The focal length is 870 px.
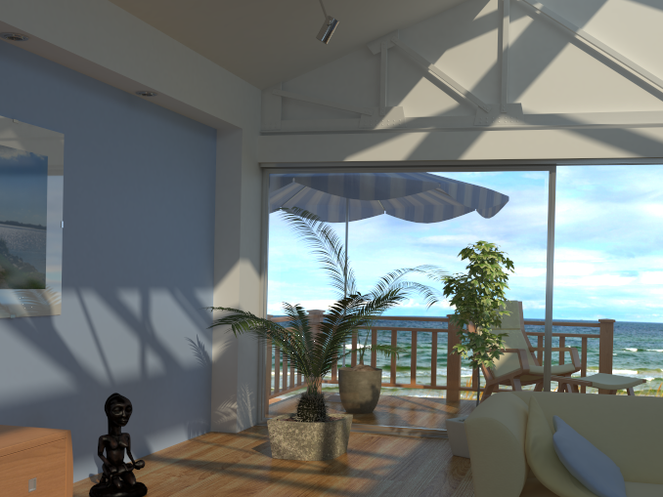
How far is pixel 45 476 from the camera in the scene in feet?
11.7

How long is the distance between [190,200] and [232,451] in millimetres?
1718

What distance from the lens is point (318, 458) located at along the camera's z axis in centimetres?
533

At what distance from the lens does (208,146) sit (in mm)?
6262

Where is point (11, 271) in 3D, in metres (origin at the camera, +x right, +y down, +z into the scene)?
(-1.51, 0.11, 4.18)

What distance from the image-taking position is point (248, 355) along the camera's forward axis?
6.47 m

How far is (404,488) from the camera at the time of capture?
4.63m

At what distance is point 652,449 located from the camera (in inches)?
135

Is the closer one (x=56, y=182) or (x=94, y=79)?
(x=56, y=182)

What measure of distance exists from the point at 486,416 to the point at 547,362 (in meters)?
3.10

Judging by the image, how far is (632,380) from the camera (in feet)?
21.2

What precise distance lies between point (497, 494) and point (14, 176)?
2.69 meters

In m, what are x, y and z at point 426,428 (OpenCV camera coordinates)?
(0.70, 1.32, 6.27)

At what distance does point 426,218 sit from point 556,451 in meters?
3.48

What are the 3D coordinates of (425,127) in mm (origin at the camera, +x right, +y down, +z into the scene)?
(683, -873, 6290)

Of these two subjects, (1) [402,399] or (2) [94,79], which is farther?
(1) [402,399]

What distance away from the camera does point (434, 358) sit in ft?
20.6

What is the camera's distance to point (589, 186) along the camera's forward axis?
12.3 m

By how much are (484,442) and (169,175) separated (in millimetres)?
3316

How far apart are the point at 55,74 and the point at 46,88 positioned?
0.11 meters

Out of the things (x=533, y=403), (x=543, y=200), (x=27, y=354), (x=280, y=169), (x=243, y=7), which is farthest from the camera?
(x=280, y=169)

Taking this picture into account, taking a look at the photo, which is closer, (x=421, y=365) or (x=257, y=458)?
(x=257, y=458)

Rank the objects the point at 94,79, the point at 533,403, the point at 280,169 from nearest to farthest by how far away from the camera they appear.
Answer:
1. the point at 533,403
2. the point at 94,79
3. the point at 280,169
